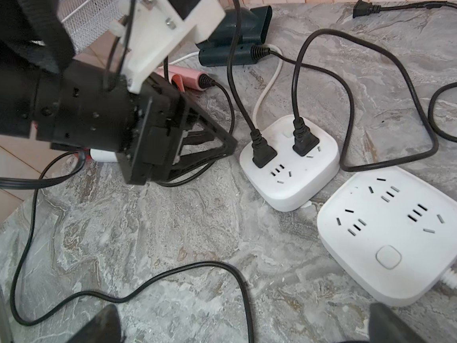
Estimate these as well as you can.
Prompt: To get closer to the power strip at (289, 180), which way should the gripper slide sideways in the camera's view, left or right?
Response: right

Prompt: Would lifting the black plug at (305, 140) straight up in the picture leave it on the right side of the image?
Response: yes

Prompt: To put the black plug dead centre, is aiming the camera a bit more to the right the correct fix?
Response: yes

